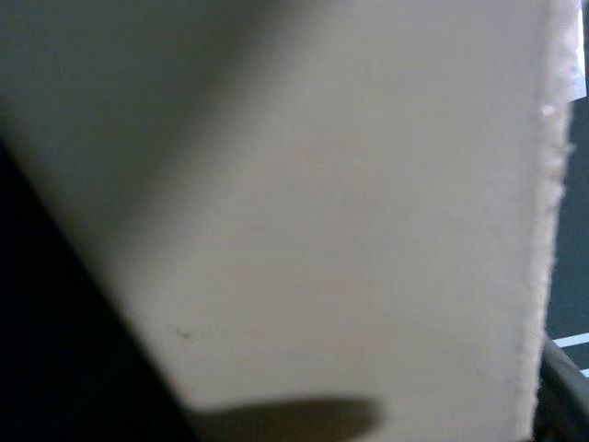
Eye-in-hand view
Prompt: How far is the spot at (128, 241) from where the picture was taken, in centimetres?
Response: 6.7

Prompt: Length of the straight line joining the spot at (416, 134) and the spot at (128, 241), in centimetres?
Response: 5.2

Prompt: How much distance separates the camera from the spot at (239, 123), in centimetres?
Response: 5.7

Prompt: From this vantage point, how far off is the spot at (253, 383), in centimetres?
Response: 6.7

Prompt: In this picture, how far from the camera is the spot at (279, 360), in centimetres?
Response: 6.6

Prompt: Determine the distance from the spot at (253, 383) to the spot at (239, 123). Answer in centimetres.
Response: 4.5

Prompt: How far off is the spot at (134, 71) from whoever took this picture, in centimetres?
Response: 5.4

